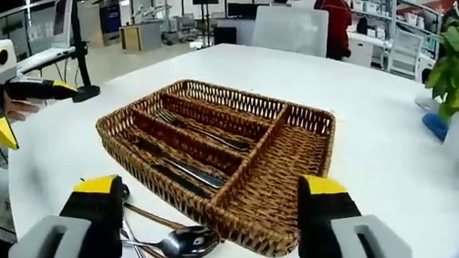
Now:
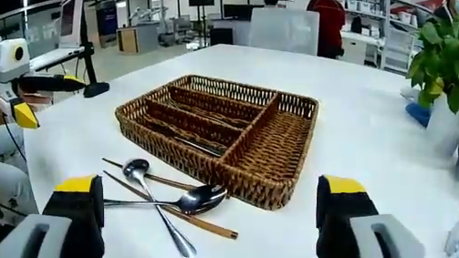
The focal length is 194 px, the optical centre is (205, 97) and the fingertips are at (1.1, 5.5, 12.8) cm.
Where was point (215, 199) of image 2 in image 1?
[205, 248]
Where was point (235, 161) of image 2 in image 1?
[234, 195]
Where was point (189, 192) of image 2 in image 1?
[173, 235]
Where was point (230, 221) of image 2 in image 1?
out of view
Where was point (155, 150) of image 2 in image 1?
[138, 175]
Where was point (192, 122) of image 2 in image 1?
[183, 141]
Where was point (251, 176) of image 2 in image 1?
[252, 225]
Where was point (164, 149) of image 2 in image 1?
[146, 176]
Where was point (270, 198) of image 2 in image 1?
[275, 247]
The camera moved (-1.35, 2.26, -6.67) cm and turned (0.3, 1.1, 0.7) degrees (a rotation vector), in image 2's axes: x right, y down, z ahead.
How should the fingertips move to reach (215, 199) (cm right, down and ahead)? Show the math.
Same point in image 1: (205, 248)
Lens distortion: too large to triangulate
Depth ≈ 20.6 cm
Right of the camera ≈ 1.2 cm
Down from the camera ≈ 12.1 cm
Offset = (right, down, depth) - fingertips = (1.2, 12.1, 20.6) - (1.1, 5.5, 12.8) = (0.1, 6.6, 7.8) cm
Between the fingers? no
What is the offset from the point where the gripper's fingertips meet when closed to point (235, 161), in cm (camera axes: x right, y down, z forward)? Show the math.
Same point in image 1: (234, 195)
Lens distortion: too large to triangulate
Depth ≈ 28.0 cm
Right of the camera ≈ 4.6 cm
Down from the camera ≈ 9.8 cm
Offset = (right, down, depth) - fingertips = (4.6, 9.8, 28.0) - (1.1, 5.5, 12.8) = (3.5, 4.3, 15.2) cm
Between the fingers? no
